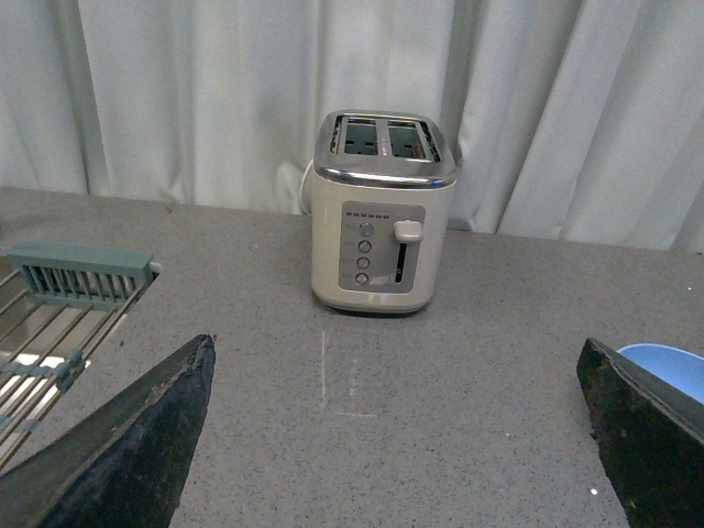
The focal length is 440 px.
Which is closer to the camera if you compare the spot at [196, 341] and the spot at [275, 426]? The spot at [196, 341] sits closer.
Who is nearer to the camera, the spot at [113, 348] or the spot at [177, 417]? The spot at [177, 417], by the look of it.
Next, the distance between the spot at [275, 426] and the spot at [196, 341]. I need it in metres. A rough figure will do. That's roughly 0.33 m.
For this photo, is the spot at [120, 512] or the spot at [576, 262] closer to the camera? I'd say the spot at [120, 512].
What distance separates the spot at [113, 348] from the spot at [120, 512], in metres? A rough figure will do. Somewhere around 0.46 m.
What's the straight distance from the spot at [177, 417] over to the spot at [576, 262], in metres? A rough figure will do. That's roughly 0.70 m.
